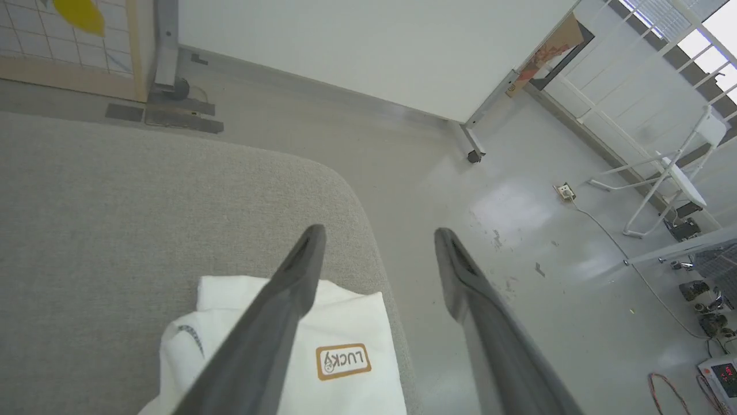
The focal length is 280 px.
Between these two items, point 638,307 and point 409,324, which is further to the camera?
point 638,307

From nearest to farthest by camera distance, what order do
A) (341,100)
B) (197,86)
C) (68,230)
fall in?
(68,230), (197,86), (341,100)

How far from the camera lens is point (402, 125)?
4.239ft

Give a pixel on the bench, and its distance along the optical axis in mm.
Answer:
[114, 202], 230 mm

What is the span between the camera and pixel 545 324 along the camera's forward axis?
993mm

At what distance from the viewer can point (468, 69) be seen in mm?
1085

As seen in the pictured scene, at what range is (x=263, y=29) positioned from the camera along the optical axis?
0.79 meters

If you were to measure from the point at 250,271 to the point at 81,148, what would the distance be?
0.619ft

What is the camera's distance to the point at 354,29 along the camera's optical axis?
857mm

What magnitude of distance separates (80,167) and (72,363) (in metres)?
0.16

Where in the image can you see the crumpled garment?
(357, 317)

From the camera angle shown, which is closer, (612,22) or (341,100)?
(341,100)

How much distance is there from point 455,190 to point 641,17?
2632mm

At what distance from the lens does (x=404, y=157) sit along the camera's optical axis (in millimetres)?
1160

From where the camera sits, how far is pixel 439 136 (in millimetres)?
1406

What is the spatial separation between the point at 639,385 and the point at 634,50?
2766mm

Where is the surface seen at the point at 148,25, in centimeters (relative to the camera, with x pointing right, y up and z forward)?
(-50.8, 41.6, 62.9)

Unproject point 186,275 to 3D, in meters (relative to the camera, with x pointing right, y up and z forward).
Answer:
(-0.148, -0.057, 0.226)

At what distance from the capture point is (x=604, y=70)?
2.55 metres
